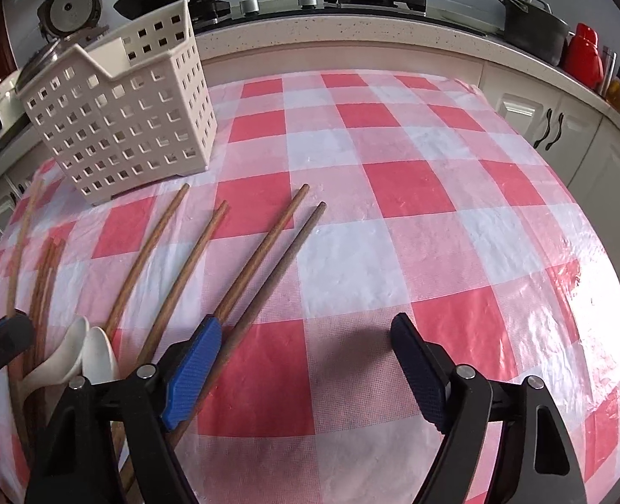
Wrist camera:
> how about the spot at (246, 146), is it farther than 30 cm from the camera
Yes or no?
No.
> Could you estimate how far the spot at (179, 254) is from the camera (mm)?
158
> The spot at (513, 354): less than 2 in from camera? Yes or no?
No.
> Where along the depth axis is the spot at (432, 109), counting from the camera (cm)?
25.7
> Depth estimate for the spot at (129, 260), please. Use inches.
6.2
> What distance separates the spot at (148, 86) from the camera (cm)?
13.0
